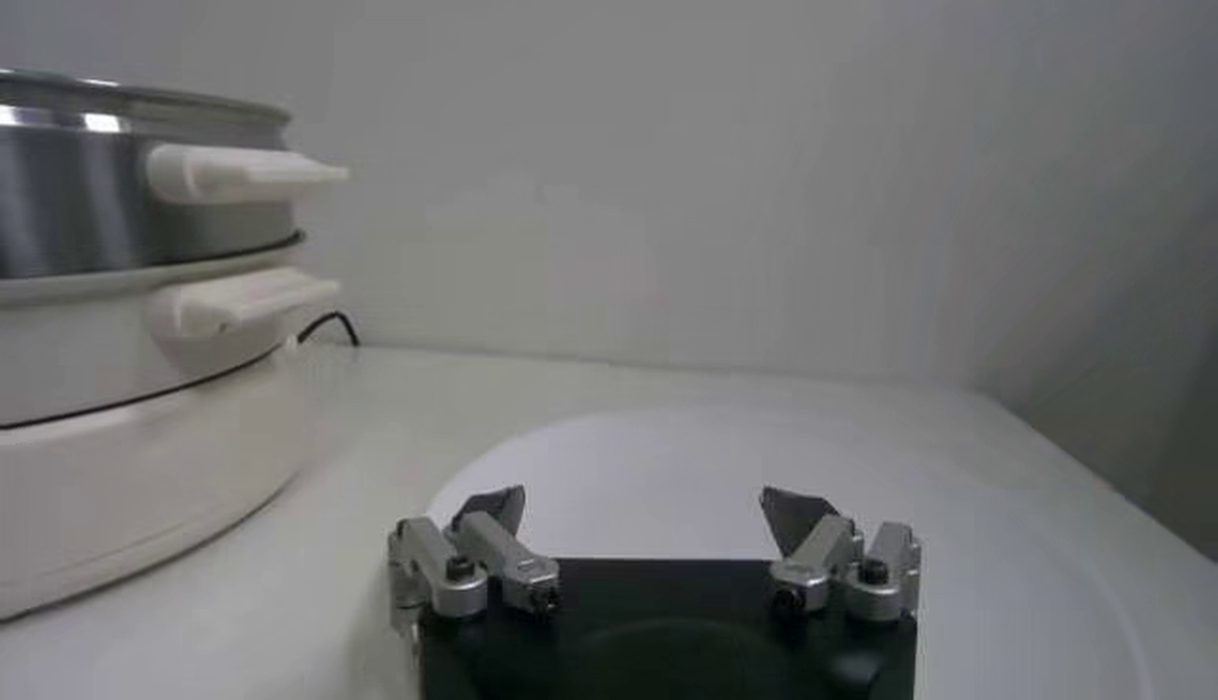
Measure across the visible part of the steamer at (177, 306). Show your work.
Actual size: about 21.7 cm
Edge pixels: (177, 92), (177, 554)
Apparent size = 554 - 92 = 462 px
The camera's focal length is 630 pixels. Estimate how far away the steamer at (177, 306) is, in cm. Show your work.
Depth = focal length * actual size / apparent size = 630 * 21.7 / 462 = 29.6 cm
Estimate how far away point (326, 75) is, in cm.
60.3
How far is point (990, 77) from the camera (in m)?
0.528
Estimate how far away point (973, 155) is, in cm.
54.7
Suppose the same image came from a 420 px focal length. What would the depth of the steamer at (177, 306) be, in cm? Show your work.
Depth = focal length * actual size / apparent size = 420 * 21.7 / 462 = 19.7 cm
